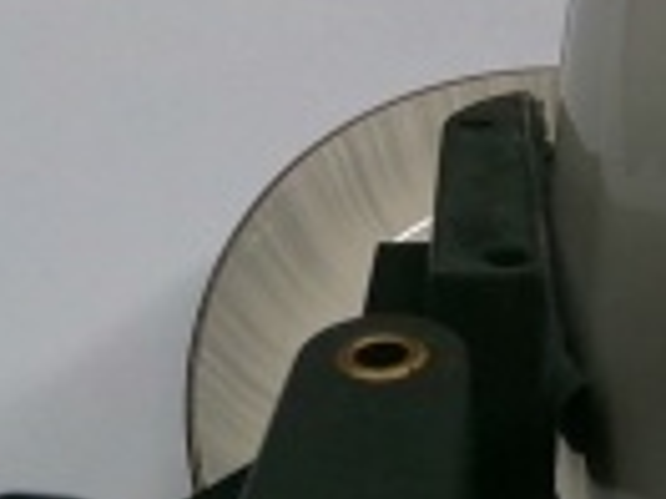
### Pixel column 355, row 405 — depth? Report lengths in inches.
Roughly 2.8 inches

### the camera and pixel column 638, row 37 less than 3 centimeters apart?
Nope

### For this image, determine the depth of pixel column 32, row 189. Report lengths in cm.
Roughly 27.8 centimeters

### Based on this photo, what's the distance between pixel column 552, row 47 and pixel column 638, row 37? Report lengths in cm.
Roughly 27.6 centimeters

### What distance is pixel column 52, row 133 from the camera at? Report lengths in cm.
Roughly 29.3 centimeters

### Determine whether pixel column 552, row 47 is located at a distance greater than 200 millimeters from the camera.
Yep

